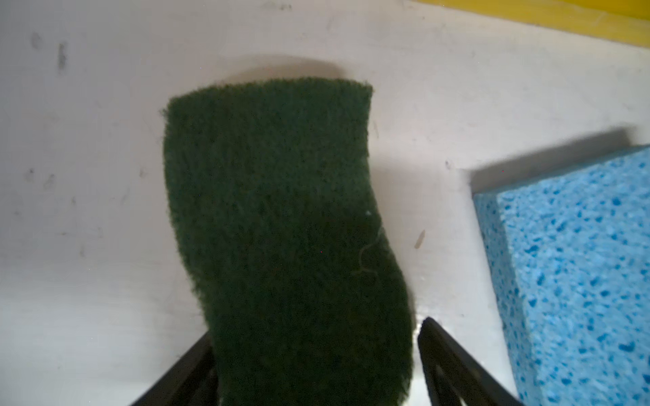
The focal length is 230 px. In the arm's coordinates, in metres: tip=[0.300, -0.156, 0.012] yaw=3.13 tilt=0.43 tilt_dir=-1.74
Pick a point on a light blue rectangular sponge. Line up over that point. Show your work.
Light blue rectangular sponge: at (569, 267)
Where the gripper would land: (323, 322)
Offset right in the picture ≈ 0.094 m
Offset up in the picture ≈ 0.025 m
Picture right, in the arm's axes = (cos(yaw), sin(yaw)) = (cos(3.13), sin(3.13)) = (-1.000, 0.012)
Picture up, in the arm's axes = (-sin(yaw), cos(yaw)) = (-0.012, -1.000)
Move = offset right × picture right + offset up × picture up = 0.094 × (-1.000, 0.012) + 0.025 × (-0.012, -1.000) = (-0.094, -0.024) m
New position = tip + move = (0.300, -0.156) + (-0.094, -0.024) = (0.206, -0.180) m
Distance to move = √((-0.094)² + (-0.024)²) = 0.097 m
Lined up before the move (within 0.02 m)? 0.097 ≥ 0.02, so no
